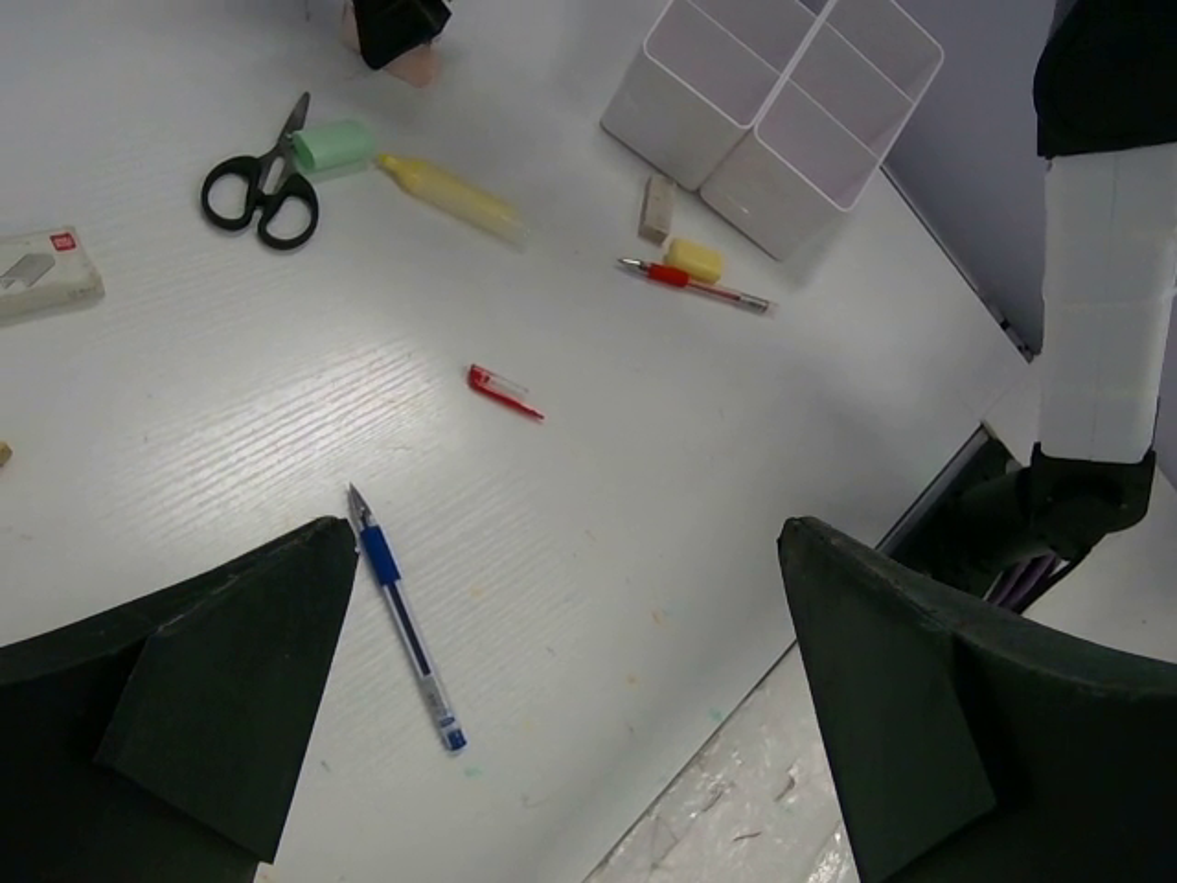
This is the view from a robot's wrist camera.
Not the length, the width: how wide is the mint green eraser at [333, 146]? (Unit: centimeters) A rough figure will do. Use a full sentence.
The real width of the mint green eraser at [333, 146] is roughly 3 centimeters.
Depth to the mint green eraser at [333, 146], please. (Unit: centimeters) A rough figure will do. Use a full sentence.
The estimated depth of the mint green eraser at [333, 146] from the camera is 41 centimeters.
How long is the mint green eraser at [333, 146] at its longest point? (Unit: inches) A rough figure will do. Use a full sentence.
End to end, the mint green eraser at [333, 146] spans about 2 inches.
